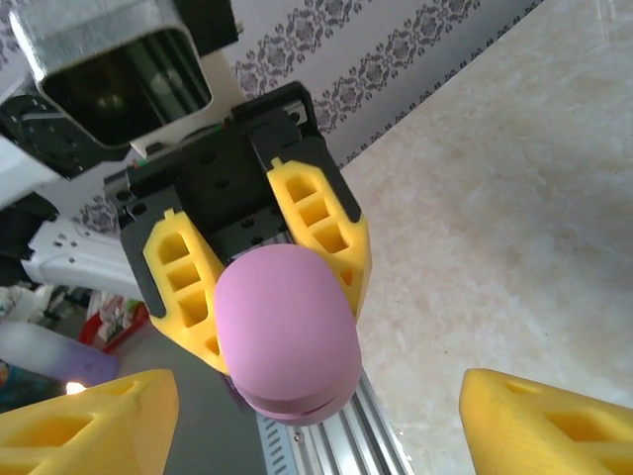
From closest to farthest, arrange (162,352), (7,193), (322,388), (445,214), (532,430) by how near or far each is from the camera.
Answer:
(532,430), (322,388), (7,193), (445,214), (162,352)

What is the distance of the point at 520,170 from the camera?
477 millimetres

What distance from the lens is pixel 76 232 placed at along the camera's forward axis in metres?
0.40

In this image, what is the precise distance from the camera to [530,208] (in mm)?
441

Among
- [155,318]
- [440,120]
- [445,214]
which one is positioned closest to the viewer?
[155,318]

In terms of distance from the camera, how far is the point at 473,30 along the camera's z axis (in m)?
0.70

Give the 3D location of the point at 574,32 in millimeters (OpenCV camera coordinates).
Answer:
(371, -302, 555)

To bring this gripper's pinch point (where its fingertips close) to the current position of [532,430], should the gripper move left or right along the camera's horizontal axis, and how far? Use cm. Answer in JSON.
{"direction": "right", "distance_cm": 3.5}

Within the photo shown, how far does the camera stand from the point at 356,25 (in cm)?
63.5

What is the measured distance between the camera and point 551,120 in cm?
49.2

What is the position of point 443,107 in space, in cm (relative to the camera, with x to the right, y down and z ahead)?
(20.7, -22.0, 63.3)

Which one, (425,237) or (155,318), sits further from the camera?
(425,237)

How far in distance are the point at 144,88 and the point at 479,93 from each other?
60.1 cm

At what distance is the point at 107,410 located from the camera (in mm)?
70

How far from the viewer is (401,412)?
398 millimetres

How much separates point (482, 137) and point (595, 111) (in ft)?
0.43

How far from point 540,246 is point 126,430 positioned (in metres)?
0.43

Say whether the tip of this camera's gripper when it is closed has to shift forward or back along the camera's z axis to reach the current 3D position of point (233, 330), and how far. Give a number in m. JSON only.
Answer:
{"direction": "forward", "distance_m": 0.021}

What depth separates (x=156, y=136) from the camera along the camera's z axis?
160 millimetres

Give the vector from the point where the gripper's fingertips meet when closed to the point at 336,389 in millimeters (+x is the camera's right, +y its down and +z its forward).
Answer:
(5, 6, 15)

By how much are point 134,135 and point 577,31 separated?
0.66m

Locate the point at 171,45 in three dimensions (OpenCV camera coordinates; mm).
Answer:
(-40, -55, 107)

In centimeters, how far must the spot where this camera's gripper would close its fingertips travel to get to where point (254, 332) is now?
2.7

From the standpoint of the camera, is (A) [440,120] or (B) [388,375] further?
(A) [440,120]

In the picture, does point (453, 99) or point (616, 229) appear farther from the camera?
point (453, 99)

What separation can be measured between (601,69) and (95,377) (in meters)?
0.92

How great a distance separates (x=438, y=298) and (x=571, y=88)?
33.1 cm
